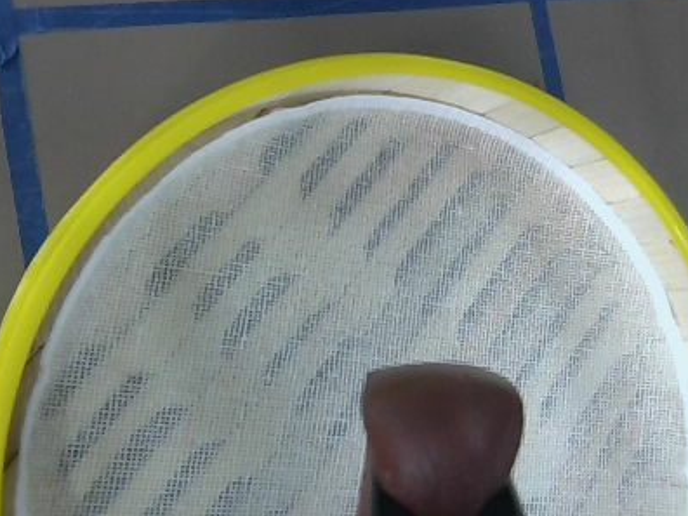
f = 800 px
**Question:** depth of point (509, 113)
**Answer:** 25.1 cm

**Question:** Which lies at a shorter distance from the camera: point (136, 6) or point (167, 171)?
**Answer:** point (167, 171)

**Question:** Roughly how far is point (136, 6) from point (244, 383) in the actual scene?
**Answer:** 16.7 cm

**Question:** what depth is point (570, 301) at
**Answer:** 27.6 cm

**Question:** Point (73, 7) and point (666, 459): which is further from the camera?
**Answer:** point (73, 7)

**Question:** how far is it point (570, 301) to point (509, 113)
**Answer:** 7.1 cm

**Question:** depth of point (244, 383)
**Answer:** 24.0 cm

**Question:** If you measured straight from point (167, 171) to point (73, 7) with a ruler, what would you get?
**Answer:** 13.0 cm

